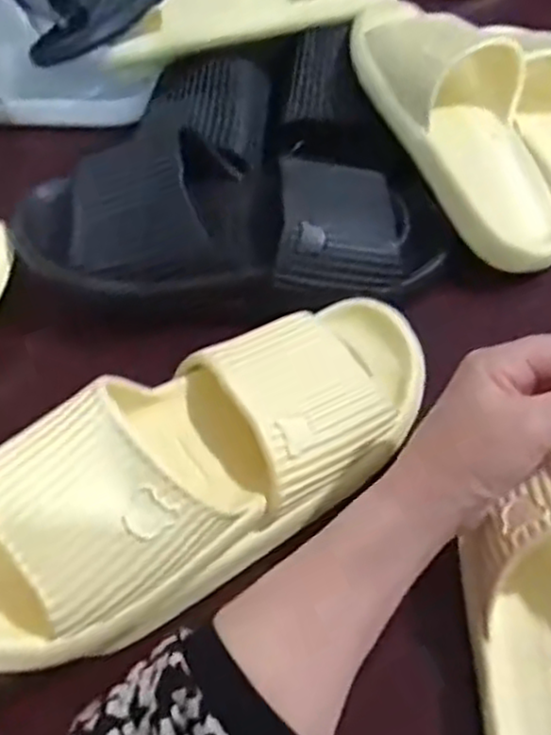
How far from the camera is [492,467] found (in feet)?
1.073

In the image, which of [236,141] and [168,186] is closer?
[168,186]

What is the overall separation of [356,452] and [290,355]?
68 millimetres

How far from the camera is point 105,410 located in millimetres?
354

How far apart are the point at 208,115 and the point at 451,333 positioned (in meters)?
0.255

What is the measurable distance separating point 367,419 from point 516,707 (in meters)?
0.164

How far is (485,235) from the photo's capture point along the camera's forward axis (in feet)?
1.592

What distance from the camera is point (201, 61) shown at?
60.2cm

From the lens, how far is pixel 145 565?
1.164ft

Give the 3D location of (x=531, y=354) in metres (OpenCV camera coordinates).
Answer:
(0.125, -0.007, 0.350)

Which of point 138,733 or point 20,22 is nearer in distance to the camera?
point 138,733

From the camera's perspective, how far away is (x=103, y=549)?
346 millimetres

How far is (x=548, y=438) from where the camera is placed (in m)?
0.327

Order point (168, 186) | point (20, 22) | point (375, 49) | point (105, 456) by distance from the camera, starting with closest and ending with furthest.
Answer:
point (105, 456)
point (168, 186)
point (375, 49)
point (20, 22)

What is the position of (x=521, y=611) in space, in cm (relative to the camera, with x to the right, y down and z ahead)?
(12.4, 12.3, 36.6)

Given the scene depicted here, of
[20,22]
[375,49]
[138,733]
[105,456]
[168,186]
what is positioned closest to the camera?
[138,733]

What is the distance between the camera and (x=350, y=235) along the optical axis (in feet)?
1.601

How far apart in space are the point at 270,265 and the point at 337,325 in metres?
0.064

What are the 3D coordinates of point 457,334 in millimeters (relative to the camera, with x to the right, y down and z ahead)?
(140, -26, 555)

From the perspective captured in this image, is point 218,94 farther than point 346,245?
Yes

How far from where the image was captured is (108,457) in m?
0.349

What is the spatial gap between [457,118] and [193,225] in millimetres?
216

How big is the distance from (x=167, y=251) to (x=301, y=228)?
0.291ft
